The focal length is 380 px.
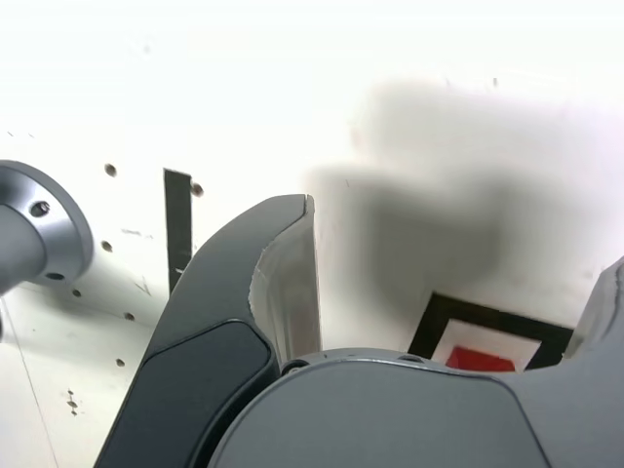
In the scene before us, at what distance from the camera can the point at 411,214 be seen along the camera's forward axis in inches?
9.02

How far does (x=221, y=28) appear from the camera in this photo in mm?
203

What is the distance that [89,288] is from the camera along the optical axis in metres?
0.322

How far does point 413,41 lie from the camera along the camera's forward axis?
0.187 meters

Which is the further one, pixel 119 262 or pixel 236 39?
pixel 119 262

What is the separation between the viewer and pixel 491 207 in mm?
217

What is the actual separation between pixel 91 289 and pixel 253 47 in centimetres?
24.5

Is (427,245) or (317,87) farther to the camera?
(427,245)

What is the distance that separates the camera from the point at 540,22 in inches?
6.78

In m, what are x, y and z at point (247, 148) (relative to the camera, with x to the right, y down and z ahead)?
(-0.038, -0.052, 0.232)

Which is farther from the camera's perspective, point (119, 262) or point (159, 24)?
point (119, 262)

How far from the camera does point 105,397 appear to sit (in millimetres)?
396

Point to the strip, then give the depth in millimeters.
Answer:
(176, 229), 273 millimeters

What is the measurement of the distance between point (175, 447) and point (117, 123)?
238 millimetres

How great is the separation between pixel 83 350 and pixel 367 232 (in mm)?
307

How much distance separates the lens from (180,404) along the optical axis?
62mm

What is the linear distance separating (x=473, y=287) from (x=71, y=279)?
302 mm

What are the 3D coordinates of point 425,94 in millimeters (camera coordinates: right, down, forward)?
(60, -73, 197)
